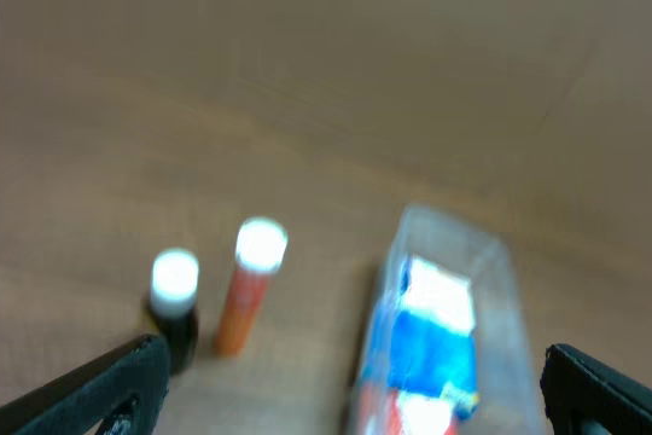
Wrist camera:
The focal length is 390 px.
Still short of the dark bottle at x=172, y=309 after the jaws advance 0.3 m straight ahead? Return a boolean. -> False
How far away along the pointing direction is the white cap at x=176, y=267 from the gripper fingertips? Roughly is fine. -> 16 cm in the pointing direction.
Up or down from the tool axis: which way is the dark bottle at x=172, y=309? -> To aim directly at the dark bottle at x=172, y=309, the end effector must shift, in its own frame, down.
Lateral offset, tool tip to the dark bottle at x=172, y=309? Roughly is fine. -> 12 cm left to line up with the dark bottle at x=172, y=309.
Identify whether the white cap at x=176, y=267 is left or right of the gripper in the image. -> Should be left.
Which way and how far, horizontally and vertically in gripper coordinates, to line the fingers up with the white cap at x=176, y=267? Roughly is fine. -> To line the gripper up with the white cap at x=176, y=267 in its own frame, it should move 12 cm left and 8 cm down.
